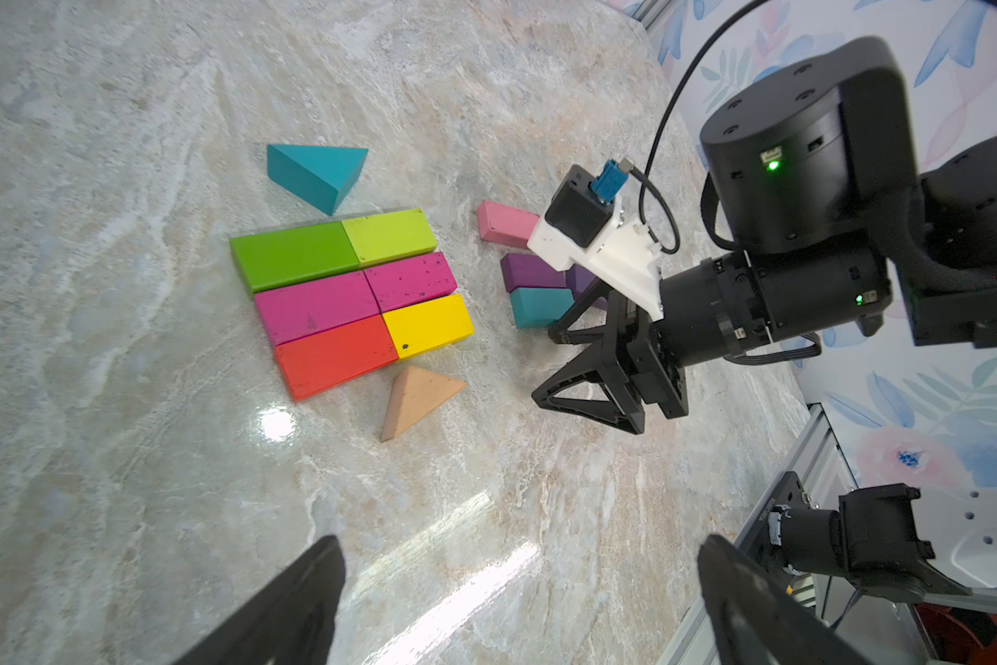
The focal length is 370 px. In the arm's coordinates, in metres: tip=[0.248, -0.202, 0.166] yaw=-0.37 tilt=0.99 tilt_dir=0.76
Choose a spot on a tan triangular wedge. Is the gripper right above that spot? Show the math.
Tan triangular wedge: pixel (417, 397)
Going straight down, the gripper lands at: (375, 522)
Error right in the picture ≈ 0.008 m
Error up in the picture ≈ 0.065 m
Picture right, in the arm's axes = (cos(yaw), sin(yaw)) = (cos(-0.37), sin(-0.37)) = (0.932, -0.362)
Picture up, in the arm's axes = (-sin(yaw), cos(yaw)) = (0.362, 0.932)
Move = error right × picture right + error up × picture up = 0.008 × (0.932, -0.362) + 0.065 × (0.362, 0.932) = (0.031, 0.058) m
Target = tip + move = (0.248, -0.202) + (0.031, 0.058) = (0.279, -0.144) m
Length of the move = √(0.031² + 0.058²) = 0.066 m
Lined up (within 0.02 m)? 0.066 ≥ 0.02, so no
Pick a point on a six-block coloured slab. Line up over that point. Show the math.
Six-block coloured slab: pixel (351, 287)
Going straight down, the gripper lands at: (375, 522)
Error right in the picture ≈ -0.036 m
Error up in the picture ≈ 0.126 m
Picture right, in the arm's axes = (cos(yaw), sin(yaw)) = (cos(-0.37), sin(-0.37)) = (0.932, -0.362)
Picture up, in the arm's axes = (-sin(yaw), cos(yaw)) = (0.362, 0.932)
Move = error right × picture right + error up × picture up = -0.036 × (0.932, -0.362) + 0.126 × (0.362, 0.932) = (0.012, 0.130) m
Target = tip + move = (0.248, -0.202) + (0.012, 0.130) = (0.260, -0.072) m
Length of the move = √(0.012² + 0.130²) = 0.131 m
Lined up to begin with (within 0.02 m)? 0.131 ≥ 0.02, so no
